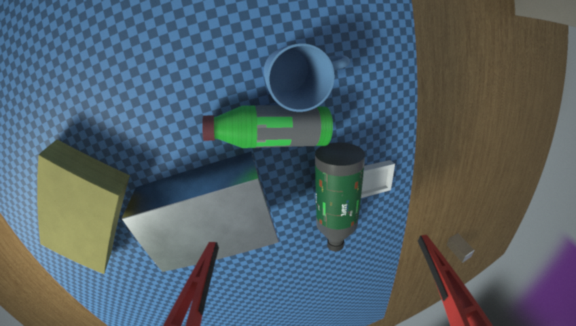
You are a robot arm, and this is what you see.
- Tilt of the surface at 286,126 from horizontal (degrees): 18 deg
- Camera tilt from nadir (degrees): 31 deg
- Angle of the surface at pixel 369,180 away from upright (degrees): 90 deg
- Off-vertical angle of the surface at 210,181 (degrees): 0 deg
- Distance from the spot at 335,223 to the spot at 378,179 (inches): 4.7 inches
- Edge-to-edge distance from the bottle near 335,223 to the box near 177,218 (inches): 2.7 inches
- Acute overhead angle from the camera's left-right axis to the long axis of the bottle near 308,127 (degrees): 4 deg
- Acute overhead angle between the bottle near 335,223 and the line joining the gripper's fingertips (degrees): 86 deg
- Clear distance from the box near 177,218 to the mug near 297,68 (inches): 3.2 inches
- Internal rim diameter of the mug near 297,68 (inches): 2.6 inches
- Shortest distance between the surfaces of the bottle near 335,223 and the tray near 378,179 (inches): 0.4 inches
